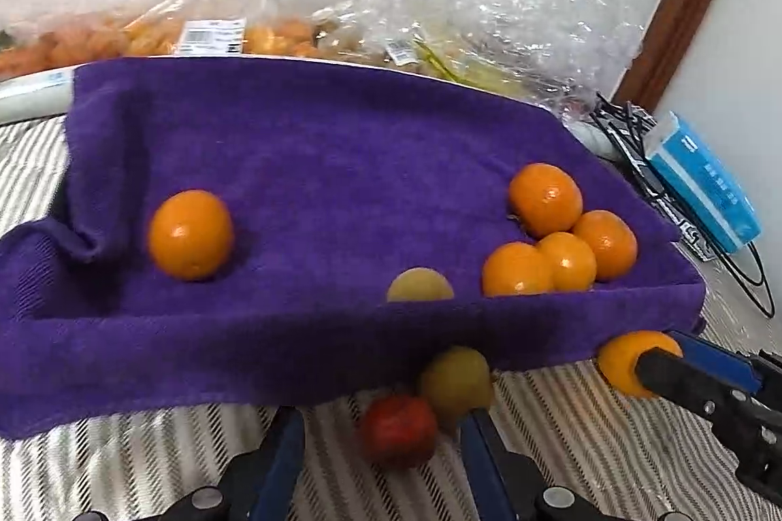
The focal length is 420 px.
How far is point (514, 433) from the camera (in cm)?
15.3
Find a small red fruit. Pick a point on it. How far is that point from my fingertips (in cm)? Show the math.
Where the fingertips would meet: pixel (383, 420), depth ≈ 13.1 cm
Small red fruit: pixel (399, 430), depth ≈ 12.1 cm
Ahead = object depth - fingertip depth = 12.1 - 13.1 = -1.0 cm
Right of the fingertips ≈ 0.5 cm
Down from the fingertips ≈ 0.0 cm
Straight-line distance = √(ahead² + right² + down²) = √((-1.0)² + 0.5² + 0.0²) = 1.1 cm
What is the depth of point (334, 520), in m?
0.116
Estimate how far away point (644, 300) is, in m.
0.175
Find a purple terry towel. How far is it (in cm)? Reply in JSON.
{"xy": [350, 175], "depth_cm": 21.9}
